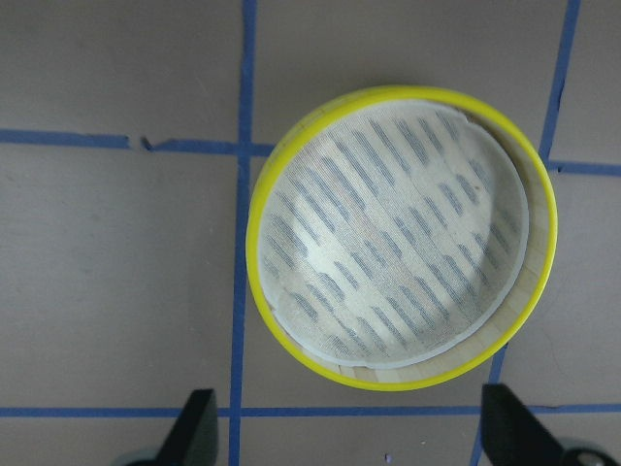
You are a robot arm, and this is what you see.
* **the steamer measured width:** 8.8 inches
* **sensor-to-steamer distance:** 11.7 inches
